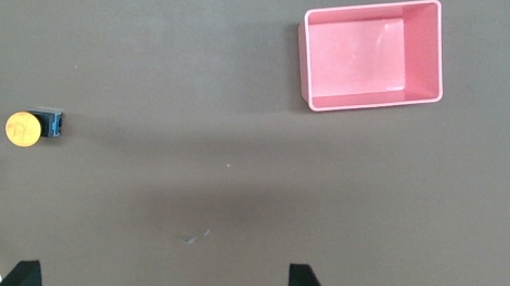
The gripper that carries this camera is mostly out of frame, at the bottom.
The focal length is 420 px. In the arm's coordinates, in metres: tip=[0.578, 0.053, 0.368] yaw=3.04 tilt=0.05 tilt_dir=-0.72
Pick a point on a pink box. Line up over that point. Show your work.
Pink box: pixel (373, 100)
Spot straight below the gripper: (197, 143)
Error right in the picture ~ 0.208 m
Error up in the picture ~ 0.054 m
Picture right, in the arm's axes = (cos(yaw), sin(yaw)) = (cos(3.04), sin(3.04)) = (-0.995, 0.101)
Picture up, in the arm's axes = (-sin(yaw), cos(yaw)) = (-0.101, -0.995)
Move = error right * picture right + error up * picture up = 0.208 * (-0.995, 0.101) + 0.054 * (-0.101, -0.995) = (-0.212, -0.033) m
Goal = tip + move = (0.578, 0.053) + (-0.212, -0.033) = (0.366, 0.020) m
Length of the move = sqrt((-0.212)**2 + (-0.033)**2) = 0.215 m
Lined up already (within 0.02 m)? 0.215 >= 0.02, so no
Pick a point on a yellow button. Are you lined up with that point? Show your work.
Yellow button: pixel (29, 128)
Spot straight below the gripper: (197, 143)
Error right in the picture ~ -0.182 m
Error up in the picture ~ 0.029 m
Picture right, in the arm's axes = (cos(yaw), sin(yaw)) = (cos(3.04), sin(3.04)) = (-0.995, 0.101)
Picture up, in the arm's axes = (-sin(yaw), cos(yaw)) = (-0.101, -0.995)
Move = error right * picture right + error up * picture up = -0.182 * (-0.995, 0.101) + 0.029 * (-0.101, -0.995) = (0.178, -0.047) m
Goal = tip + move = (0.578, 0.053) + (0.178, -0.047) = (0.756, 0.006) m
Length of the move = sqrt(0.178**2 + (-0.047)**2) = 0.184 m
Lined up (within 0.02 m)? 0.184 >= 0.02, so no
